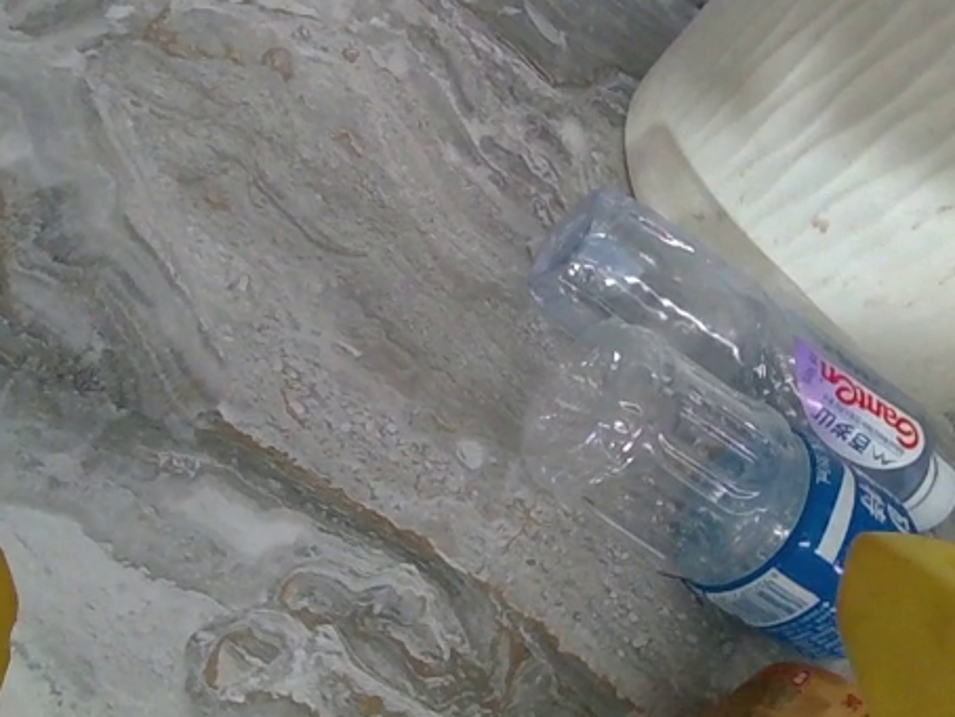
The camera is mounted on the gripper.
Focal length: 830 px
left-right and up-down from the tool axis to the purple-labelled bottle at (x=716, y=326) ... 103 mm to the right, 68 mm down
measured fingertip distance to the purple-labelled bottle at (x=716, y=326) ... 221 mm
